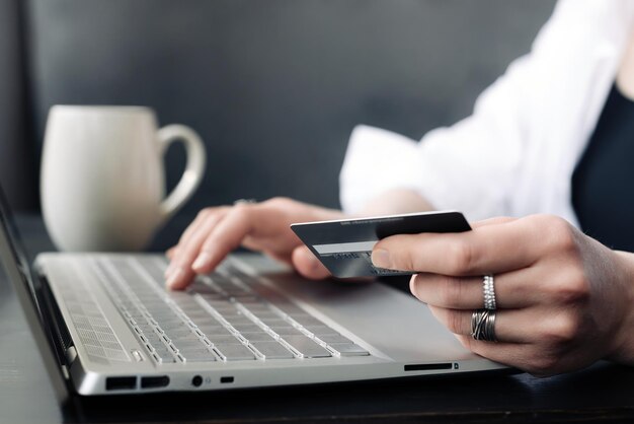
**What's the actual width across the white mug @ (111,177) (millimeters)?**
124 millimetres.

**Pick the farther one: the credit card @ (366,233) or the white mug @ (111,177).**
The white mug.

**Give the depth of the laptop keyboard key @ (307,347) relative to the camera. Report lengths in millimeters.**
561 millimetres.

